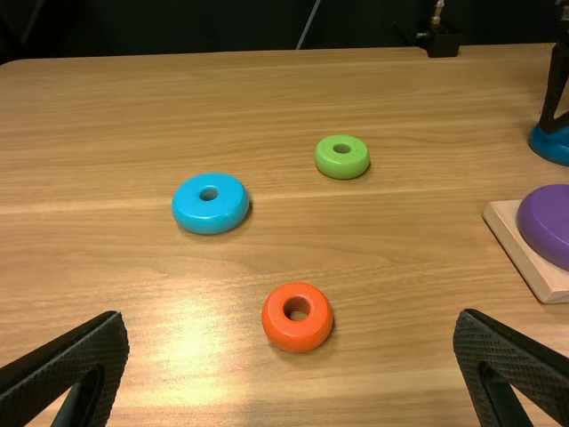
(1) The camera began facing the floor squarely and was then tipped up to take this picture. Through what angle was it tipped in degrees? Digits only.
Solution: 45
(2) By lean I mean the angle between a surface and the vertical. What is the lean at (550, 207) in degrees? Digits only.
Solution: 71
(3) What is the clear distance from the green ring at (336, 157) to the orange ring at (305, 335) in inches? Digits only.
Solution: 5.1
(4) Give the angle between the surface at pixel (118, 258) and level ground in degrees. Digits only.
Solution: 0
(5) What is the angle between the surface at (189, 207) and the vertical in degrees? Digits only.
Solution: 88
